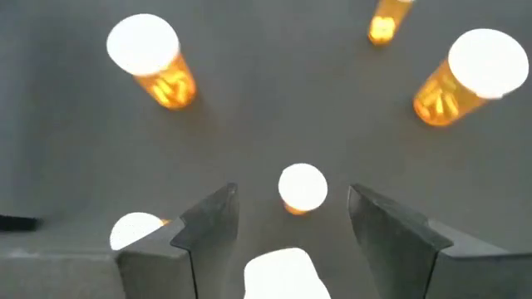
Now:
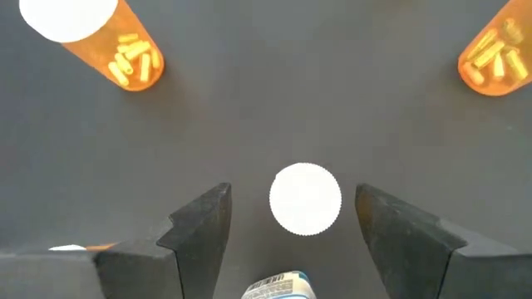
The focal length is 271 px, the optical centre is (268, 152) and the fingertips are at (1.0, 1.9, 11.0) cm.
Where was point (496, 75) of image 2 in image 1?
[438, 111]
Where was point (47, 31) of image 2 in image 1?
[123, 64]
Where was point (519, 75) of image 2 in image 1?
[454, 112]
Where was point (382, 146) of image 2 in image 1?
[359, 158]
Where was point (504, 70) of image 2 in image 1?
[443, 108]
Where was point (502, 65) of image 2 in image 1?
[442, 105]
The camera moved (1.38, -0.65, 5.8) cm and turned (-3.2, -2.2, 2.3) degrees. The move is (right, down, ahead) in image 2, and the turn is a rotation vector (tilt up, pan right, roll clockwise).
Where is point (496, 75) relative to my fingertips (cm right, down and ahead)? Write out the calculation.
Match in image 1: (438, 111)
Lens distortion: small
With the camera's turn undone = (438, 111) rotated by (3.2, 2.2, -2.3) degrees = (453, 87)
Disparity in x = 453 − 496 = -43 px
Pixels from centre = 453 − 268 = 185 px
Depth = (focal length × move right − pixels from centre × move ahead) ÷ disparity = (271 × 1.38 − 185 × 5.8) ÷ (-43) = (373.98 − 1073) ÷ (-43) = -699.02 ÷ (-43) = 16.3 cm
Right of the camera ≈ 14.0 cm
Down from the camera ≈ -4.7 cm
From the fingertips = (right, down, depth) − fingertips = (14.0, -4.7, 16.3) − (1.0, 1.9, 11.0) = (13.0, -6.6, 5.3) cm
If I closed now, would that point be between the fingertips? no
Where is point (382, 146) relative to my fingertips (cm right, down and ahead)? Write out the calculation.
Match in image 1: (359, 158)
Lens distortion: small, but the shift is too small to rely on once the turn is undone
Estimated depth ≈ 16.6 cm
Right of the camera = (x − centre x) × depth ÷ focal length = (382 − 268) × 16.6 ÷ 271 = 7.0 cm
Down from the camera = (y − centre y) × depth ÷ focal length = (146 − 152) × 16.6 ÷ 271 = -0.4 cm
From the fingertips = (right, down, depth) − fingertips = (7.0, -0.4, 16.6) − (1.0, 1.9, 11.0) = (6.0, -2.3, 5.6) cm
If I closed now, would that point be between the fingertips? no
